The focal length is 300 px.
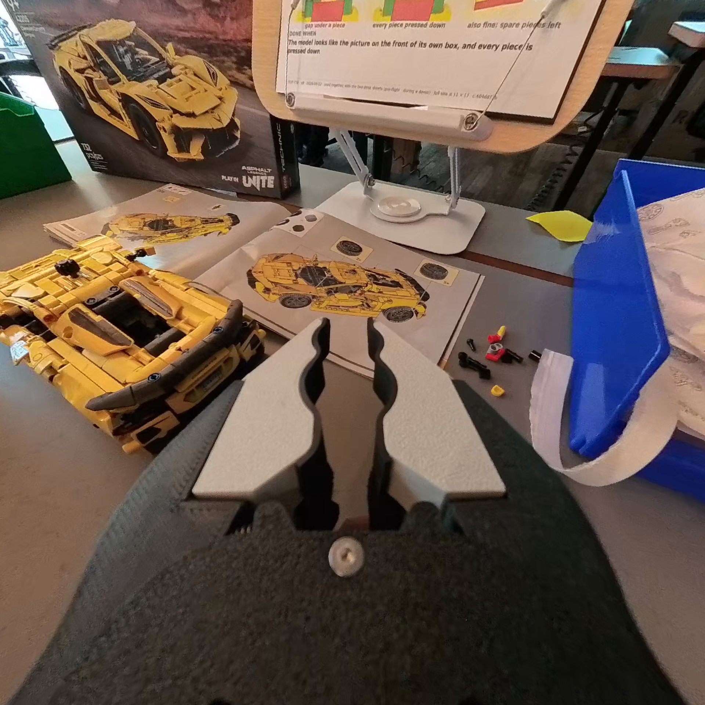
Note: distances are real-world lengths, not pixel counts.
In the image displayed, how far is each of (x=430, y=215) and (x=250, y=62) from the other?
28.8 centimetres

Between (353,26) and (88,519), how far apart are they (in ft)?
1.46

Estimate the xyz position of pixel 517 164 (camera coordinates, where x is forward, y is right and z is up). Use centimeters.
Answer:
(250.7, 139.9, 159.5)

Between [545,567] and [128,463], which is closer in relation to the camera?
[545,567]

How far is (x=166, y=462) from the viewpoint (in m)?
0.07

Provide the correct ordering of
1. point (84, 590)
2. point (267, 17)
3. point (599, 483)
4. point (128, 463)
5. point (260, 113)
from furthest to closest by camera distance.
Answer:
1. point (260, 113)
2. point (267, 17)
3. point (128, 463)
4. point (599, 483)
5. point (84, 590)

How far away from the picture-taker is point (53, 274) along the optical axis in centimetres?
22.3

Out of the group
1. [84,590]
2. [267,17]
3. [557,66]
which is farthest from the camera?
[267,17]

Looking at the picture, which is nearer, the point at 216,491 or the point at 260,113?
the point at 216,491

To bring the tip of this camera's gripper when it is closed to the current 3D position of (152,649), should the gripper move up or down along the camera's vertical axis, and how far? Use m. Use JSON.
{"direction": "down", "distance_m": 0.056}

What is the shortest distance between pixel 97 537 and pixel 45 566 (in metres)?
0.03

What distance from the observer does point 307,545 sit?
2.00 inches

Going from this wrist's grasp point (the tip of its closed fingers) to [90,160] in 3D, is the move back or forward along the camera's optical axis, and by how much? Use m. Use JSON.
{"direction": "forward", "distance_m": 0.370}

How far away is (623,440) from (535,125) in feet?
0.82

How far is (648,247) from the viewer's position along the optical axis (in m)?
0.25

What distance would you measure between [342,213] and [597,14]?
0.29 meters

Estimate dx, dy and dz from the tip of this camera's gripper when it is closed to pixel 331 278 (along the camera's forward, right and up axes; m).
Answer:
(0.169, -0.022, 0.065)

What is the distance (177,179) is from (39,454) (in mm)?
471

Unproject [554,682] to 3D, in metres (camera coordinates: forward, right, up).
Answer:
(0.038, 0.026, -0.042)

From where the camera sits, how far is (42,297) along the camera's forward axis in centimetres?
20.8

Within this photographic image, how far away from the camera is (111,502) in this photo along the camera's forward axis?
0.18 m

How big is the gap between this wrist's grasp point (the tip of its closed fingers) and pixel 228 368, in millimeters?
109

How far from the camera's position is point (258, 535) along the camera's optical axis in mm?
52

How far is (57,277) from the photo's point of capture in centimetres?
22.2

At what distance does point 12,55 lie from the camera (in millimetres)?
2065

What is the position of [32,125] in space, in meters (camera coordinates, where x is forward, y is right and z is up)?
(0.450, -0.487, 0.346)

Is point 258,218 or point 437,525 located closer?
point 437,525
